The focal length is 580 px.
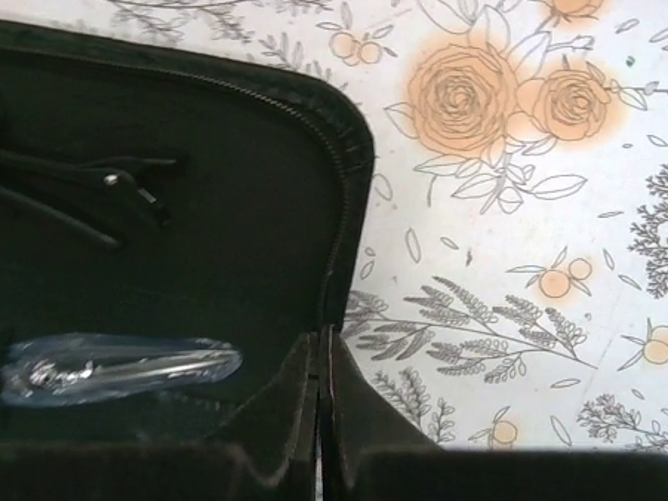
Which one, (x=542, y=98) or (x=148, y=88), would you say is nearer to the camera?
(x=148, y=88)

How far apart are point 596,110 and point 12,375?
23.8cm

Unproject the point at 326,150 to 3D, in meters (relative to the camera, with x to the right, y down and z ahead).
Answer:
(-0.002, -0.031, 0.183)

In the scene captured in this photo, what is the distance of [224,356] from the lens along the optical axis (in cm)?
21.3

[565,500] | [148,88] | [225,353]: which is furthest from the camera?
[225,353]

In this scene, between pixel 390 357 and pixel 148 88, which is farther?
pixel 390 357

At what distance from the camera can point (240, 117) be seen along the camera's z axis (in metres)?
0.189

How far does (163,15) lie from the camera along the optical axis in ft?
0.715

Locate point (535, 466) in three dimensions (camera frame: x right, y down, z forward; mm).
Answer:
(12, 13, 33)

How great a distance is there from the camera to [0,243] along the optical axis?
0.211 metres

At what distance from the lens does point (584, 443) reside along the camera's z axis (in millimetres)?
222

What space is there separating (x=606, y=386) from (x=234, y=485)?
0.217 m

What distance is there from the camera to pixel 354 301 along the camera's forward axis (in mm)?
221

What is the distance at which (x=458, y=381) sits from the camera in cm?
22.1

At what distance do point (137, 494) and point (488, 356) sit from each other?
203mm

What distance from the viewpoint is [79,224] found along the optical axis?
0.200 meters

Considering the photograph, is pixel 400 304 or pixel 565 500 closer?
pixel 565 500

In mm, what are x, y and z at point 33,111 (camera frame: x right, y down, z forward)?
(-99, -46, 191)

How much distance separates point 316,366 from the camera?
0.117 meters

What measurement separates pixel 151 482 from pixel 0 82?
0.198m

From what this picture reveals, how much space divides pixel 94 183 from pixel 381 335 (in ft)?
0.377

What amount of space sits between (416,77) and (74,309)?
0.153 meters

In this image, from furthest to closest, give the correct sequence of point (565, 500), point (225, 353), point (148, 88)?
point (225, 353)
point (148, 88)
point (565, 500)
